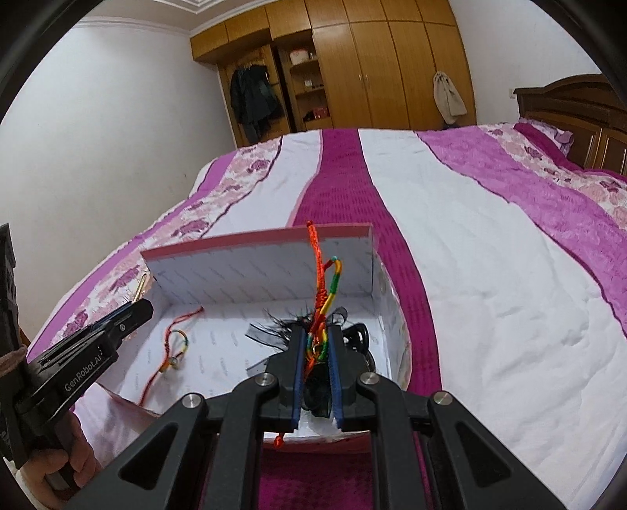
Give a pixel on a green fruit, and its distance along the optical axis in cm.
no green fruit in view
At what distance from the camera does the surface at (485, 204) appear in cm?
36.9
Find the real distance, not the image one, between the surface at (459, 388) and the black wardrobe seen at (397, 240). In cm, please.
no black wardrobe in this image
